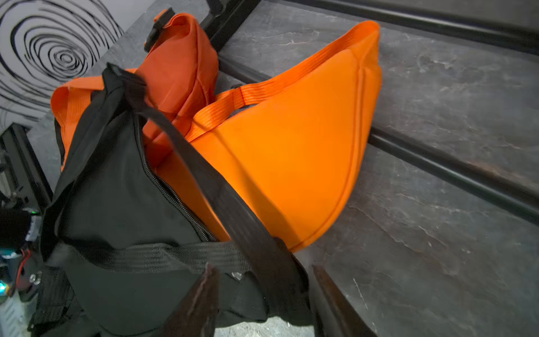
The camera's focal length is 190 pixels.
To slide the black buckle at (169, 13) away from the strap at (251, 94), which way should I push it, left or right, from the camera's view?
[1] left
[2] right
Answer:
1
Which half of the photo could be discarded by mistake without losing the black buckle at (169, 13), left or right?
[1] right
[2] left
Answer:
1
